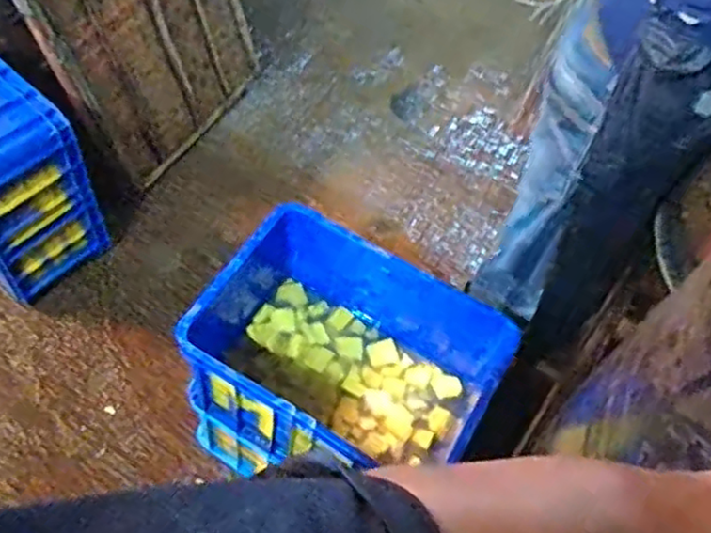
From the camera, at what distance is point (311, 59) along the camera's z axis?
2211mm

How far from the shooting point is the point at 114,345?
1.560 meters

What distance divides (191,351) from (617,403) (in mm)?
635

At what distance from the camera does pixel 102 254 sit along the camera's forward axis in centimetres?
167.0

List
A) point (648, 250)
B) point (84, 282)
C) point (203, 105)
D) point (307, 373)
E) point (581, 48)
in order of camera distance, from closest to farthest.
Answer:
point (581, 48)
point (648, 250)
point (307, 373)
point (84, 282)
point (203, 105)

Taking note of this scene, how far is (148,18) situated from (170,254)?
59.7cm

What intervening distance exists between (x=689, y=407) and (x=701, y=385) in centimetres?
2.0

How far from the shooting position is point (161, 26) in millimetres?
1655

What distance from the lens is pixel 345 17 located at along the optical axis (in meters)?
2.369

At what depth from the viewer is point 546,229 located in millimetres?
1090

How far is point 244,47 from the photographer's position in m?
2.003

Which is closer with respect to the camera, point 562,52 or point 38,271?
point 562,52

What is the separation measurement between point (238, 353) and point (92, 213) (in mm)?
568

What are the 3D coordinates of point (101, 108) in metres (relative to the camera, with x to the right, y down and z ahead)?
(-0.630, -0.391, 1.600)

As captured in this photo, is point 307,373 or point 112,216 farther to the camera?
point 112,216

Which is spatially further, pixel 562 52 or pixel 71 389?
pixel 71 389

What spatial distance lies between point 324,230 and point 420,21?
144.8 centimetres

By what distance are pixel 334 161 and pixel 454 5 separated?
0.941m

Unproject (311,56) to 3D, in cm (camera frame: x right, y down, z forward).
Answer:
(-14.9, -69.6, 221.4)

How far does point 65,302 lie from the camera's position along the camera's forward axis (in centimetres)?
160.1

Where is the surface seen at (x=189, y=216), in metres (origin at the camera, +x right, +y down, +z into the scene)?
(-0.453, -0.136, 1.781)

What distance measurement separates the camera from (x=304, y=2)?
7.743 ft

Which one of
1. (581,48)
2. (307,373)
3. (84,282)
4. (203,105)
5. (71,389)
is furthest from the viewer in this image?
(203,105)
